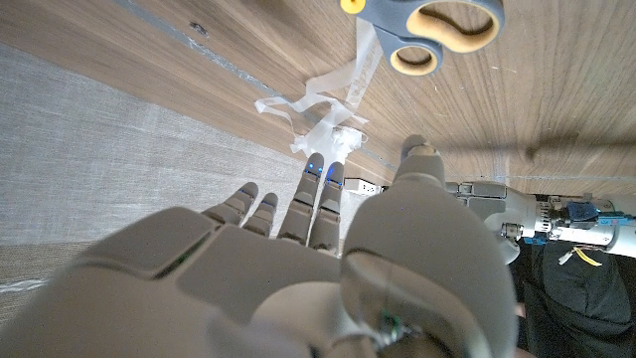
checking depth order, the surface at 81,89 or the surface at 154,107 nearer the camera?
Options: the surface at 81,89 | the surface at 154,107
the surface at 81,89
What is the depth value of the surface at 155,33?
Options: 42.0 cm | 22.9 cm
22.9 cm
Please report the distance between the lens and the surface at 390,88.
Options: 25.5 cm | 46.4 cm | 14.1 cm | 7.7 cm
25.5 cm
Checking: how far is the surface at 484,19 from my camera right now?
Options: 15.9 cm | 27.8 cm
15.9 cm
How far is the surface at 547,339 from me, looking through this camera?
Options: 50.7 cm | 173.1 cm | 76.3 cm | 114.9 cm
114.9 cm
distance camera the surface at 199,60
Options: 10.5 cm | 6.6 cm | 26.2 cm | 16.6 cm
26.2 cm
What distance separates the surface at 154,107 from the surface at 390,88?
Options: 43.6 cm | 9.6 cm | 20.5 cm
43.6 cm
